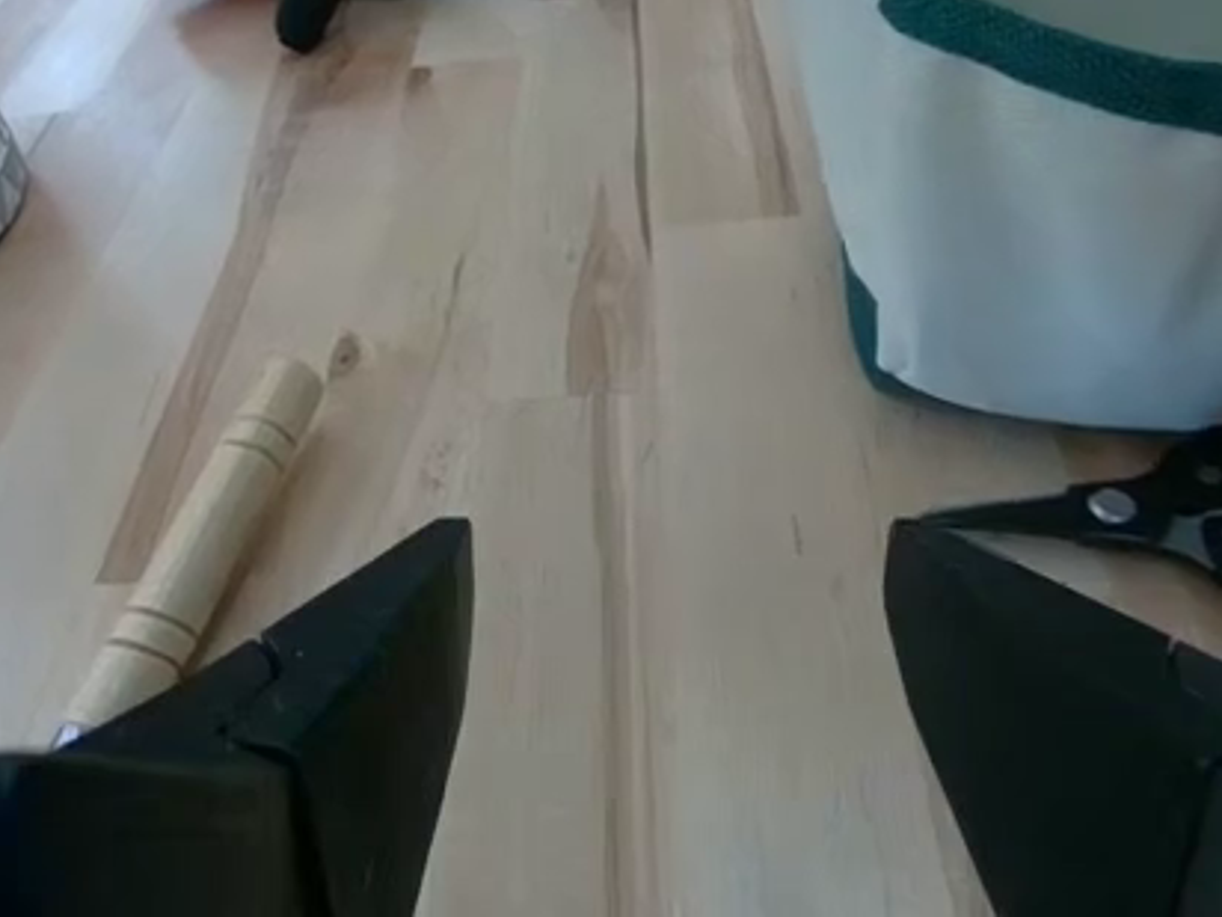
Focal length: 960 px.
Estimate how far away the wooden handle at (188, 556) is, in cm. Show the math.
Real size: about 1.7 cm
Edge pixels: (160, 541), (230, 579)
Apparent size = sqrt((230 - 160)^2 + (579 - 541)^2) = 80 px
Distance from the camera = focal length * real size / apparent size = 960 * 1.7 / 80 = 20.4 cm
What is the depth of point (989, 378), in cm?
18.9
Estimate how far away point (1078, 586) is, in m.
0.190
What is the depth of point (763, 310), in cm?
25.3
